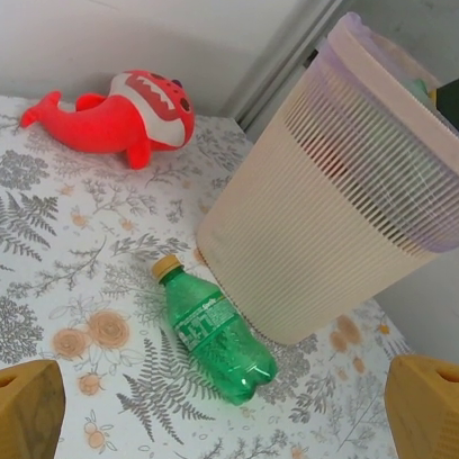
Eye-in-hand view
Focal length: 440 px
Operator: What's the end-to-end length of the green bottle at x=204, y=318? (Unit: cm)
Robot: 15.5 cm
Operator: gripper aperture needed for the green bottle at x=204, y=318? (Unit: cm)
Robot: 5.8 cm
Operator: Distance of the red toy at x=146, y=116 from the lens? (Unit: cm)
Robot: 56.1 cm
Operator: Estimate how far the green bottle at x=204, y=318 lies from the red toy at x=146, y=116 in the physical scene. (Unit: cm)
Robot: 27.6 cm
